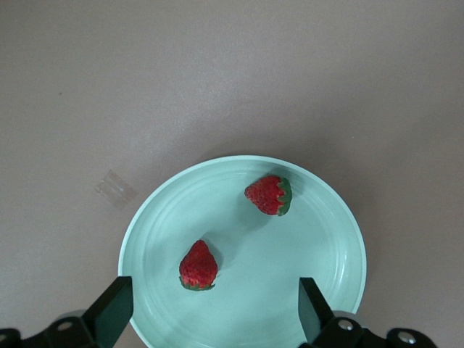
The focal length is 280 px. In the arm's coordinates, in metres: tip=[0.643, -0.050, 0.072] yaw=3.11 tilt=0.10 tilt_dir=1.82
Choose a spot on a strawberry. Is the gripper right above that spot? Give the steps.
Strawberry: pixel (270, 193)
Where the gripper would land: (219, 235)
Gap right in the picture ≈ 0.039 m
Gap up in the picture ≈ 0.039 m
Picture right, in the arm's axes = (cos(yaw), sin(yaw)) = (cos(3.11), sin(3.11)) = (-1.000, 0.032)
Picture up, in the arm's axes = (-sin(yaw), cos(yaw)) = (-0.032, -1.000)
Move = gap right * picture right + gap up * picture up = 0.039 * (-1.000, 0.032) + 0.039 * (-0.032, -1.000) = (-0.040, -0.038) m
Target = tip + move = (0.643, -0.050) + (-0.040, -0.038) = (0.603, -0.088) m
Distance to move = sqrt((-0.040)^2 + (-0.038)^2) = 0.055 m
Lined up (within 0.02 m)? 0.055 >= 0.02, so no
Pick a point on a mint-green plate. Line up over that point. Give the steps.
Mint-green plate: pixel (263, 251)
Where the gripper would land: (219, 235)
Gap right in the picture ≈ 0.037 m
Gap up in the picture ≈ -0.017 m
Picture right, in the arm's axes = (cos(yaw), sin(yaw)) = (cos(3.11), sin(3.11)) = (-1.000, 0.032)
Picture up, in the arm's axes = (-sin(yaw), cos(yaw)) = (-0.032, -1.000)
Move = gap right * picture right + gap up * picture up = 0.037 * (-1.000, 0.032) + (-0.017) * (-0.032, -1.000) = (-0.036, 0.018) m
Target = tip + move = (0.643, -0.050) + (-0.036, 0.018) = (0.607, -0.032) m
Distance to move = sqrt((-0.036)^2 + 0.018^2) = 0.040 m
Lined up before moving (within 0.02 m)? 0.040 >= 0.02, so no
